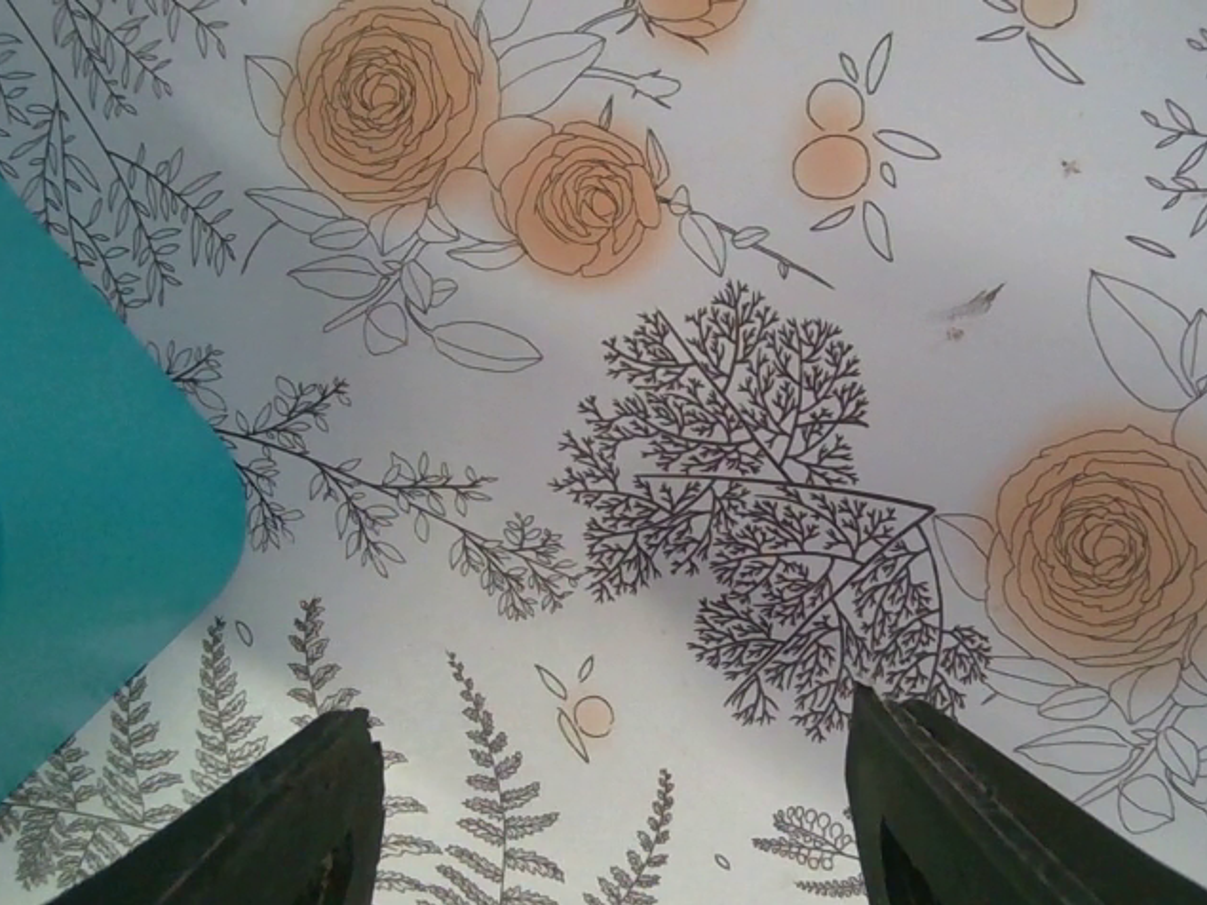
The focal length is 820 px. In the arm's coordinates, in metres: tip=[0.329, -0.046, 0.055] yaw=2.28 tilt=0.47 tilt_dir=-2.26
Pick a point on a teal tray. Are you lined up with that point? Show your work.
Teal tray: at (2, 428)
Going straight down, the gripper lands at: (657, 663)
Gap right in the picture ~ -0.083 m
Gap up in the picture ~ 0.040 m
Picture right, in the arm's axes = (cos(yaw), sin(yaw)) = (cos(2.28), sin(2.28)) = (-0.651, 0.759)
Picture up, in the arm's axes = (-sin(yaw), cos(yaw)) = (-0.759, -0.651)
Move = gap right * picture right + gap up * picture up = -0.083 * (-0.651, 0.759) + 0.040 * (-0.759, -0.651) = (0.024, -0.089) m
New position = tip + move = (0.329, -0.046) + (0.024, -0.089) = (0.353, -0.135) m
Length of the move = sqrt(0.024**2 + (-0.089)**2) = 0.092 m
Lined up (within 0.02 m)? 0.092 >= 0.02, so no
